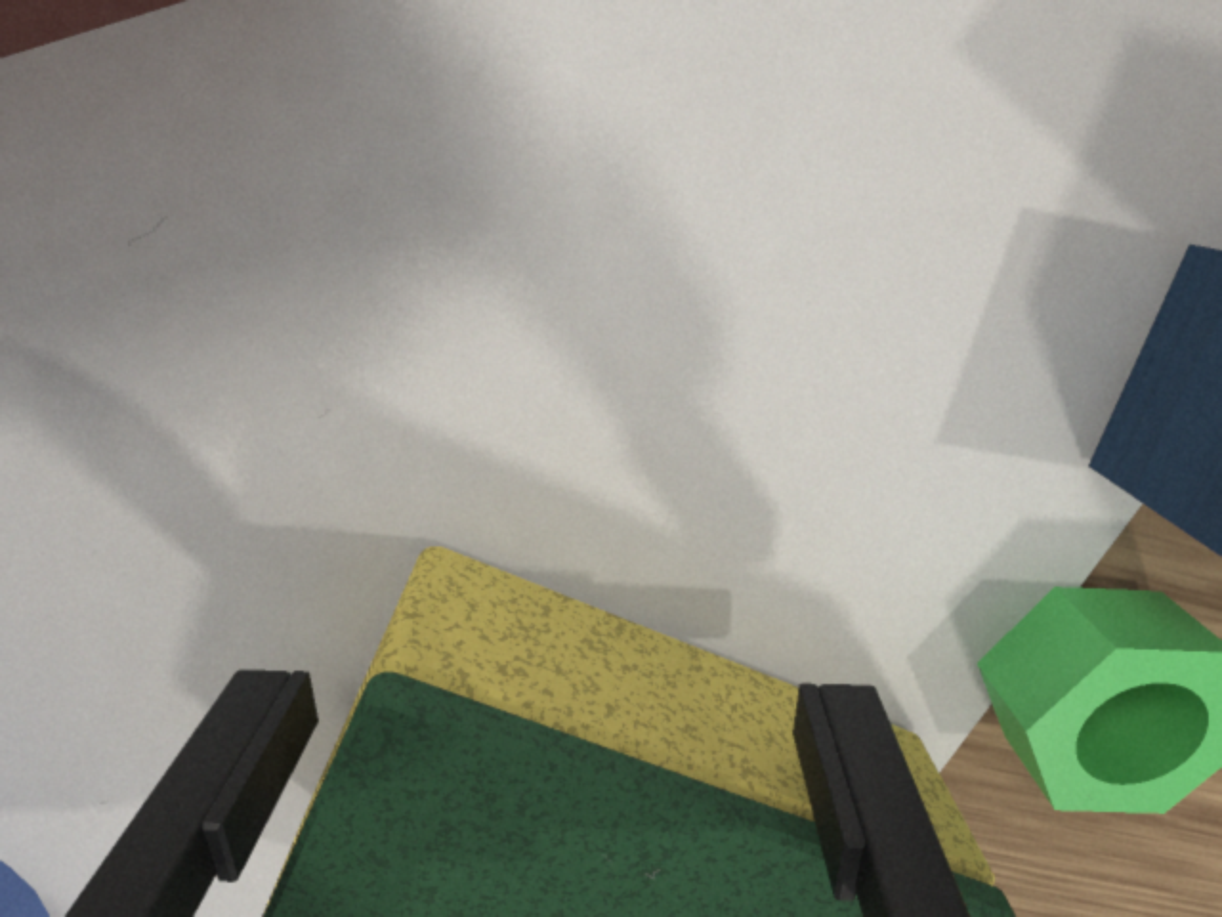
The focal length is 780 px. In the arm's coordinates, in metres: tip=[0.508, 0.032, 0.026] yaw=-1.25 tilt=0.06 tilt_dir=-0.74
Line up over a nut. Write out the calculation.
Nut: pixel (1129, 730)
Going straight down, the gripper lands at: (559, 622)
Error right in the picture ≈ 0.097 m
Error up in the picture ≈ -0.018 m
Picture right, in the arm's axes = (cos(yaw), sin(yaw)) = (cos(-1.25), sin(-1.25)) = (0.315, -0.949)
Picture up, in the arm's axes = (-sin(yaw), cos(yaw)) = (0.949, 0.315)
Move = error right × picture right + error up × picture up = 0.097 × (0.315, -0.949) + (-0.018) × (0.949, 0.315) = (0.013, -0.098) m
Target = tip + move = (0.508, 0.032) + (0.013, -0.098) = (0.521, -0.066) m
Length of the move = √(0.013² + (-0.098)²) = 0.099 m
Already lined up (within 0.02 m)? 0.099 ≥ 0.02, so no
